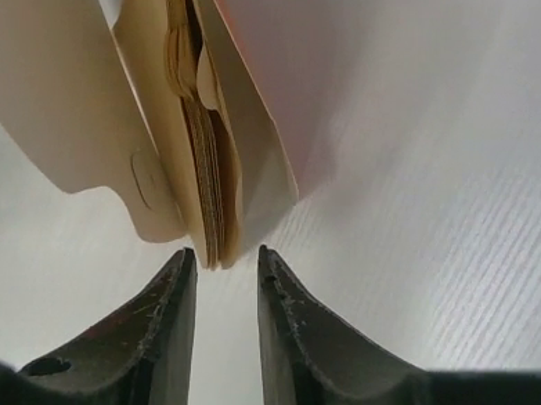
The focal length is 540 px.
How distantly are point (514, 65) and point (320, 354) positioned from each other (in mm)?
175

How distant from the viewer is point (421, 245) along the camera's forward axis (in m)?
0.23

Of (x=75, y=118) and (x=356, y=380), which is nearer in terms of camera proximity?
(x=356, y=380)

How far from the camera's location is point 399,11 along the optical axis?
0.719 feet

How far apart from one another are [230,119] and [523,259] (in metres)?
0.14

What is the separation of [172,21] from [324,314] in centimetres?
8.8

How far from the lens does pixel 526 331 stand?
0.23 metres

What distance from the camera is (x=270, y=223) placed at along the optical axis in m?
0.24

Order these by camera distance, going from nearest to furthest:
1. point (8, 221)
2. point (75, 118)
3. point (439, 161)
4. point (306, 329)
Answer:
point (306, 329)
point (75, 118)
point (439, 161)
point (8, 221)

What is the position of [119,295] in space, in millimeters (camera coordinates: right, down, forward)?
(-76, 46, 269)

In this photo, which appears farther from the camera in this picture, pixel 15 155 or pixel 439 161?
pixel 15 155

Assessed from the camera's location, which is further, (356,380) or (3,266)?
(3,266)

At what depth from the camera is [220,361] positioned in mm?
261

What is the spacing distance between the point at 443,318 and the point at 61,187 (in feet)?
0.53

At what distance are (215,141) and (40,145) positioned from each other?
0.05 metres

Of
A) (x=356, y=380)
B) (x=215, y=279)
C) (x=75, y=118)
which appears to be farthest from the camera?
(x=215, y=279)

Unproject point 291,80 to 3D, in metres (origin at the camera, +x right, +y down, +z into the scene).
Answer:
(0.009, -0.053, 0.234)

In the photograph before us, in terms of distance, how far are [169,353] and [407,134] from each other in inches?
6.57

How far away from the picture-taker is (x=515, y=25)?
0.21 metres

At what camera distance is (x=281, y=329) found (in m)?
0.09

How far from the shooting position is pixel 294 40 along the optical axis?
231 mm

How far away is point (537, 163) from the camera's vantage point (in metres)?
0.22

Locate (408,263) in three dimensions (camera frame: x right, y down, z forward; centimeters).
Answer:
(5.8, 2.6, 23.3)
